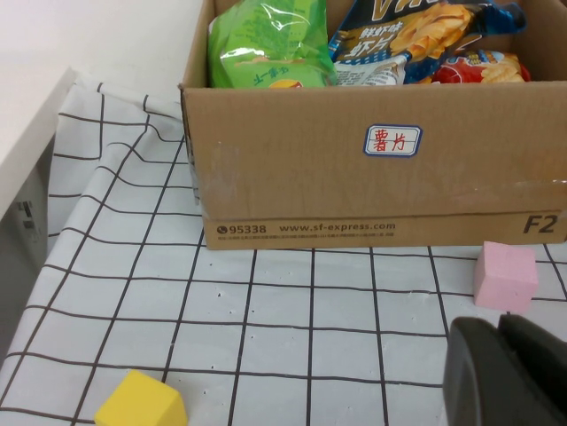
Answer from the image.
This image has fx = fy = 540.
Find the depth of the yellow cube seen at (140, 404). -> It's 30.7 centimeters away.
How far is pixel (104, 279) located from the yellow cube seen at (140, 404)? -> Approximately 14.1 centimeters.
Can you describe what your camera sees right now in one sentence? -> A cardboard box holding colourful snack bags sits on a white cloth with a black grid pattern, with a yellow block and a pink block nearby and dark gripper fingers at the lower right.
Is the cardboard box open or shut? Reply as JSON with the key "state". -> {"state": "open"}
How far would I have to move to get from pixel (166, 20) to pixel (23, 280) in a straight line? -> Looks like 30.4 centimeters.
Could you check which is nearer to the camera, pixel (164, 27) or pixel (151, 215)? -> Pixel (151, 215), it seems.
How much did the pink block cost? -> I can't tell from the photo.
